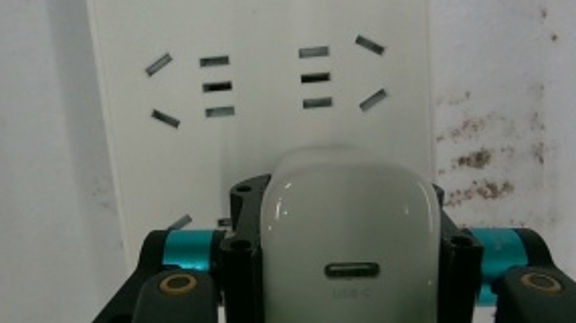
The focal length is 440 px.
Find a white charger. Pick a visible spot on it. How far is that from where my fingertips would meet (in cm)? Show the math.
Where the fingertips would meet: at (320, 221), depth ≈ 11.2 cm
White charger: at (350, 206), depth ≈ 7.7 cm
Ahead = object depth - fingertip depth = 7.7 - 11.2 = -3.5 cm
Right of the fingertips ≈ 0.2 cm
Down from the fingertips ≈ -0.5 cm
Distance = √(ahead² + right² + down²) = √((-3.5)² + 0.2² + (-0.5)²) = 3.5 cm
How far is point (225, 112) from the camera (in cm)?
11.1
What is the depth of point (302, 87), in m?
0.110
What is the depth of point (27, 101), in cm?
13.9
